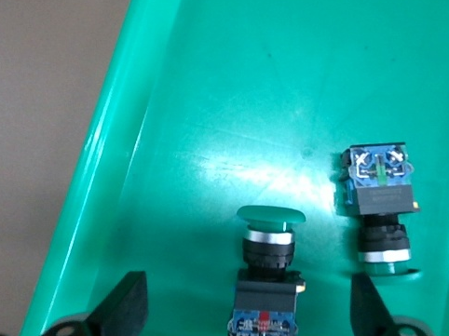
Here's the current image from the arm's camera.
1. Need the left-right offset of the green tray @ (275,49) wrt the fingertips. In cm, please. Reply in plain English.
For the fingers to line up with the green tray @ (275,49), the hand should shift 1.1 centimeters to the right.
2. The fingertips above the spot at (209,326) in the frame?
Yes.
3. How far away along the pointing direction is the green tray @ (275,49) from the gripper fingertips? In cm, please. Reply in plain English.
Counting only the direction the gripper points, the green tray @ (275,49) is ahead of the jaw tips by 9.1 centimeters.
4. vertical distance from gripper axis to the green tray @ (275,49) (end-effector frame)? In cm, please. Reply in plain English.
The end-effector-frame vertical offset from the gripper line to the green tray @ (275,49) comes out to 11.9 centimeters up.
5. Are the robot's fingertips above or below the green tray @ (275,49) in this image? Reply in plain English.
In the image, the robot's fingertips are below the green tray @ (275,49).
